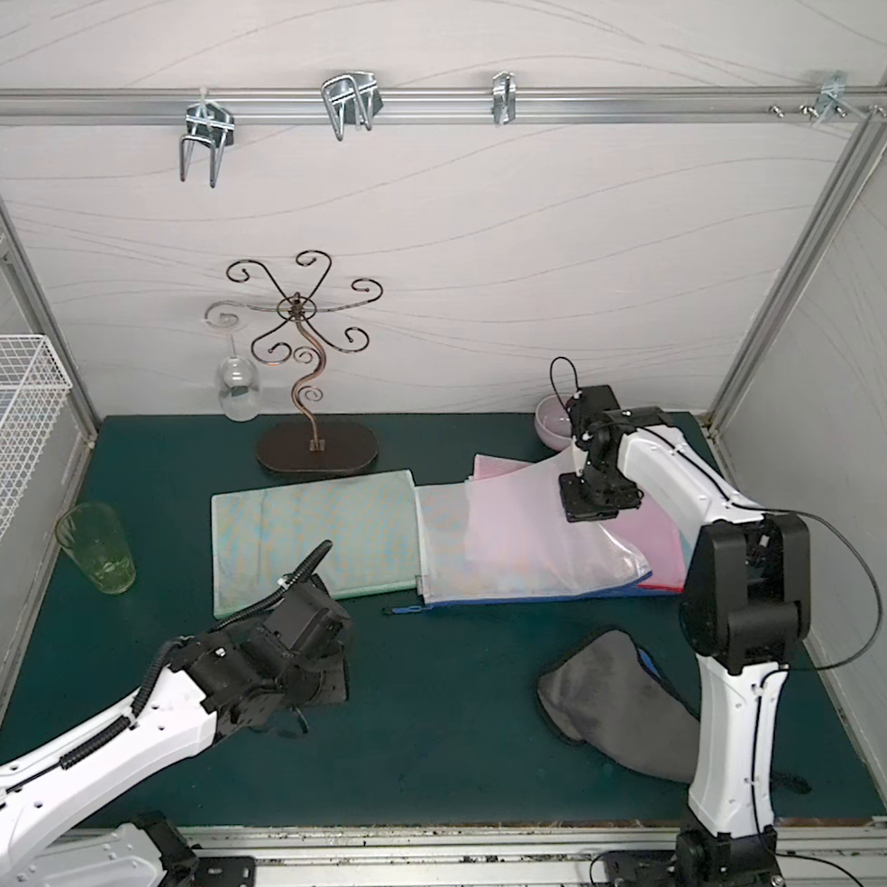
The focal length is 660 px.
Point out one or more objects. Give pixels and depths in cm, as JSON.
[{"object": "hanging wine glass", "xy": [238, 379], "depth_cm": 98.0}, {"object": "green drinking glass", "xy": [92, 534], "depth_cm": 96.3}, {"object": "aluminium base rail", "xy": [365, 882], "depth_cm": 76.5}, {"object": "bronze scroll stand", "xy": [309, 446], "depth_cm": 117.7}]
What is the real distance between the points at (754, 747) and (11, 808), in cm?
62.7
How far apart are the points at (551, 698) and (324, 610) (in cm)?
42.3
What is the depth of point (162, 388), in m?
1.200
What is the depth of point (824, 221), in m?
0.946
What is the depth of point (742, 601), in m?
0.581
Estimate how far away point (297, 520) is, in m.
1.100
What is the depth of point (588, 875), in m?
0.746
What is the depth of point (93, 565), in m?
0.963
